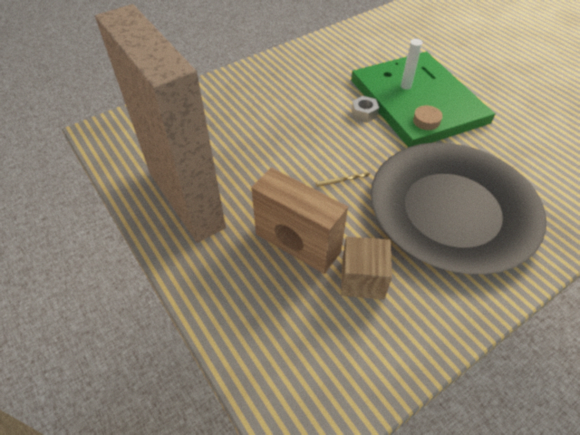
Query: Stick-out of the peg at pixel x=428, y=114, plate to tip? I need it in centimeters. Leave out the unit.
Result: 1.2
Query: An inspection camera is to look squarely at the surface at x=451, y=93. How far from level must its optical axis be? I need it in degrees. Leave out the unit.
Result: 90
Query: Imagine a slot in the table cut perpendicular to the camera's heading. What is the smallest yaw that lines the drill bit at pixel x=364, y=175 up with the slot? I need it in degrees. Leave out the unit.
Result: 15
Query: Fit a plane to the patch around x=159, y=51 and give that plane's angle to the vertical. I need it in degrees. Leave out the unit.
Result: 90
